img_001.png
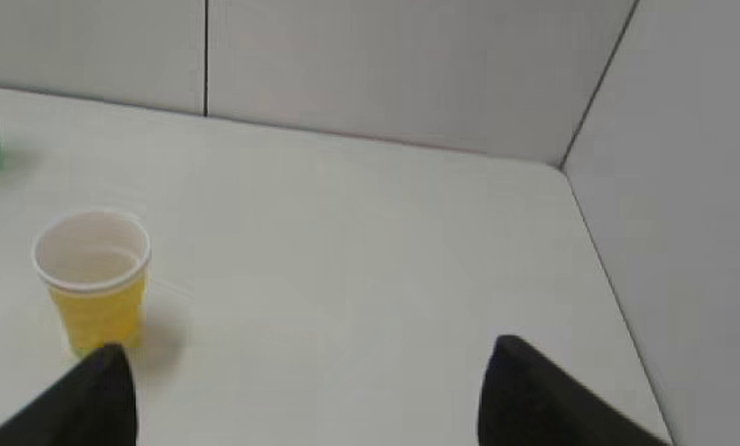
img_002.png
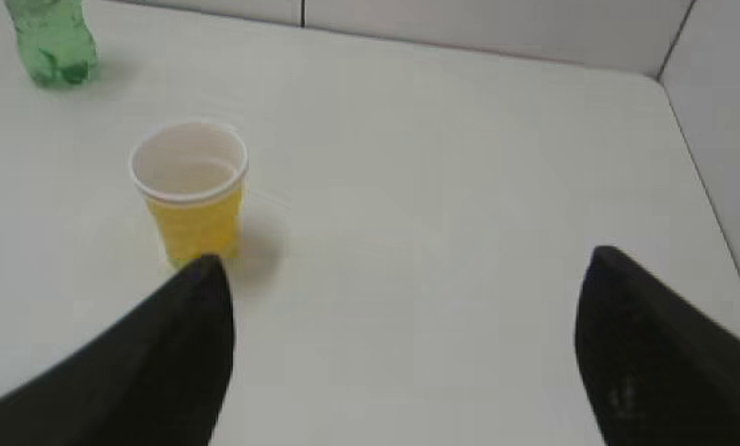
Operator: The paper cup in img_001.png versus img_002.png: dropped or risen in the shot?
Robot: Dropped
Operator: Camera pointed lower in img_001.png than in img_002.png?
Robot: No
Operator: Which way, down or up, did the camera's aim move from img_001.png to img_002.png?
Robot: Down
